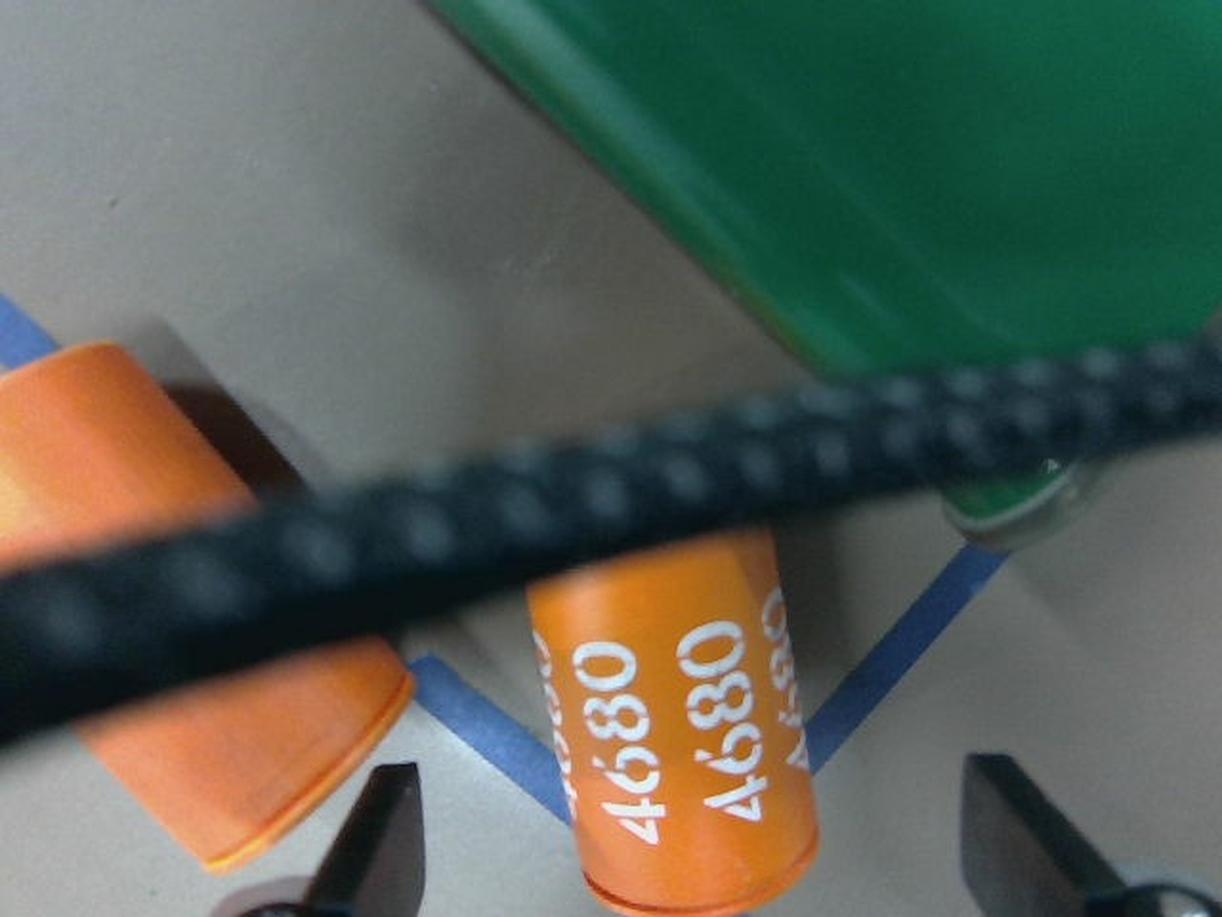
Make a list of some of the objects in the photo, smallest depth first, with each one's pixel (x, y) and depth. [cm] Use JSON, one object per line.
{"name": "orange cylindrical battery", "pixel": [94, 453], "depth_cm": 14.1}
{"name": "orange cylindrical battery", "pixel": [671, 694], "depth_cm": 14.4}

